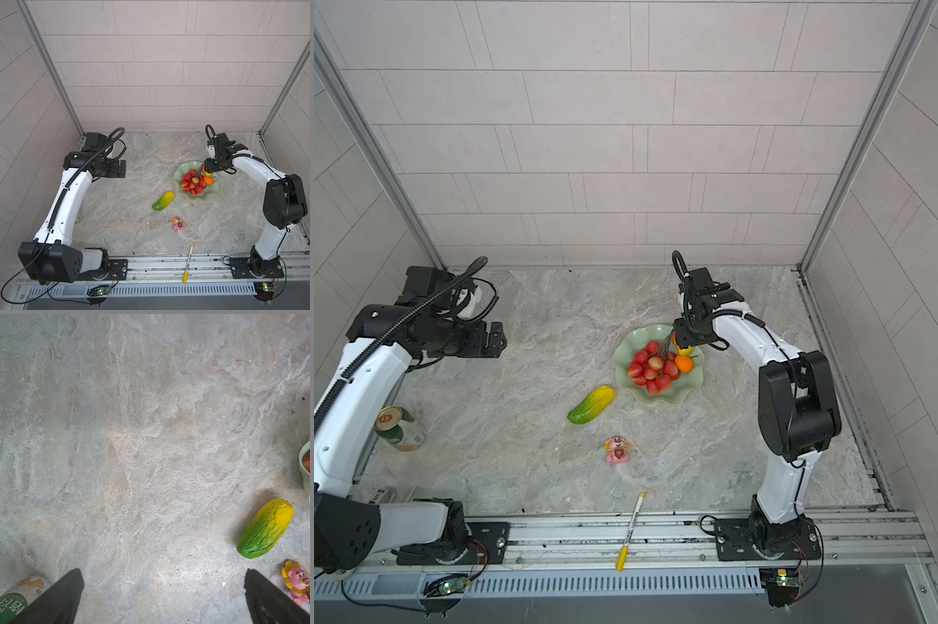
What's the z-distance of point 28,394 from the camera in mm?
313
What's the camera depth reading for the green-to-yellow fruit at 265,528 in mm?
289
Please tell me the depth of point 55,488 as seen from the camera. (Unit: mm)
307
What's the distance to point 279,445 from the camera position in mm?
339
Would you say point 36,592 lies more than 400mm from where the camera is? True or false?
False
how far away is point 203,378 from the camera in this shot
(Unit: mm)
335
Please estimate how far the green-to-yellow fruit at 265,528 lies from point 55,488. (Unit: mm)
368
